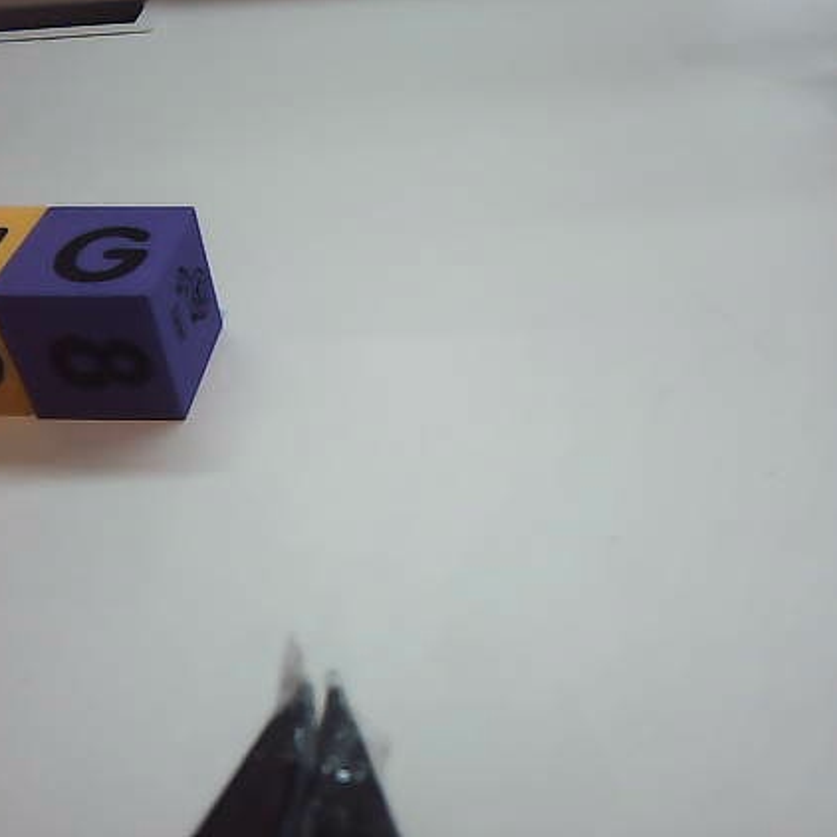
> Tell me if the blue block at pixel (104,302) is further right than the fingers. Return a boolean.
false
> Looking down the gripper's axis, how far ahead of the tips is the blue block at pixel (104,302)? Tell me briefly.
Around 17.2 centimetres to go.
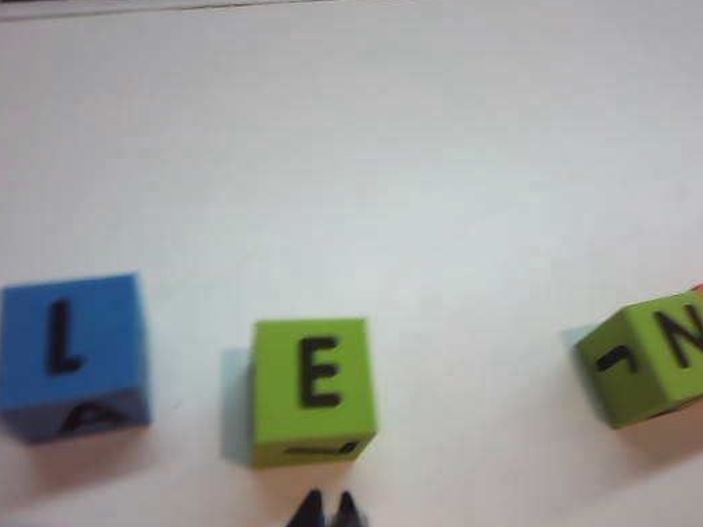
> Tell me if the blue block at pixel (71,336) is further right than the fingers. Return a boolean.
false
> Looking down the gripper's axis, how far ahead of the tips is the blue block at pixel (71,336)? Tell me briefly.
Around 13.6 centimetres to go.
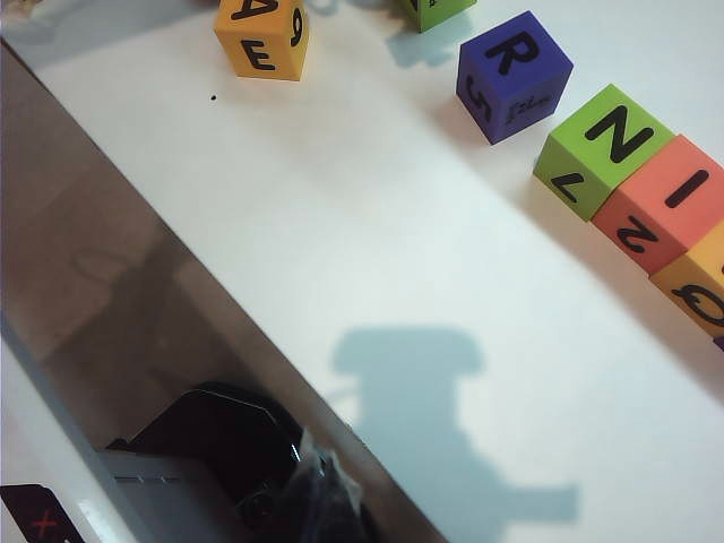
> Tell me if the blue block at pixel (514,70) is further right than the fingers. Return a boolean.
true
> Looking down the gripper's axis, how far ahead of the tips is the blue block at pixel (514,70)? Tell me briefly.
Around 27.8 centimetres to go.
